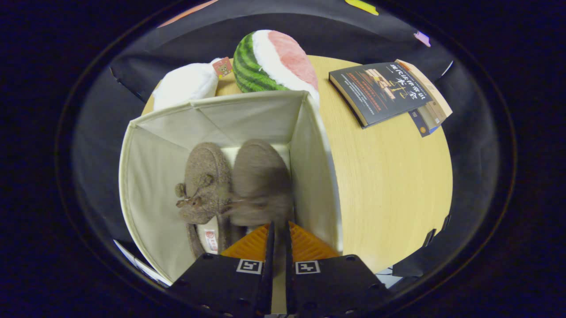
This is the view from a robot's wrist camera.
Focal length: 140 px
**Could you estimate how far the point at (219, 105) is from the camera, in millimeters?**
The point at (219, 105) sits about 100 mm away.

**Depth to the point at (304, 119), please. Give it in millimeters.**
Roughly 114 mm from the viewpoint.

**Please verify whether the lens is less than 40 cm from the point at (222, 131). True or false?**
True.

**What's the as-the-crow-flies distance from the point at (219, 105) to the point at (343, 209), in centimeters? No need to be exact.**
That's roughly 26 cm.

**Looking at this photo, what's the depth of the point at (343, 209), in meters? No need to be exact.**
Looks like 0.24 m.

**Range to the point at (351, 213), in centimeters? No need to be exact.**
Looks like 24 cm.

